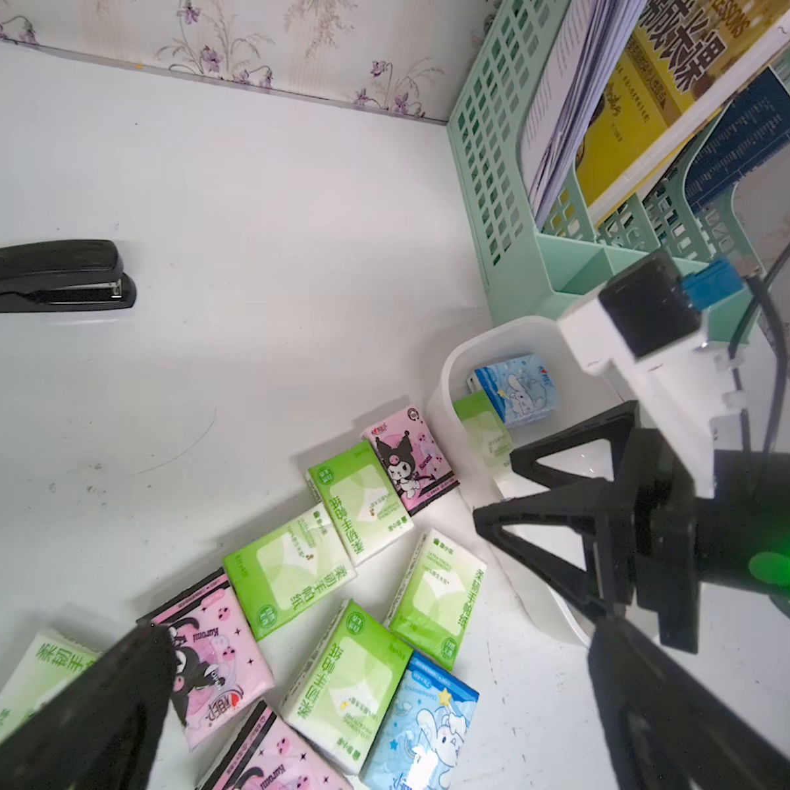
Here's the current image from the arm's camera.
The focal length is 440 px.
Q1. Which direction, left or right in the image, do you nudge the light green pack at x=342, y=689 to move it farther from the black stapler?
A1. right

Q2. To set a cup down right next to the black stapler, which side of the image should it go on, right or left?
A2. left

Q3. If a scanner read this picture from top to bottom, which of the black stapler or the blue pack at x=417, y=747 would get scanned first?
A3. the black stapler

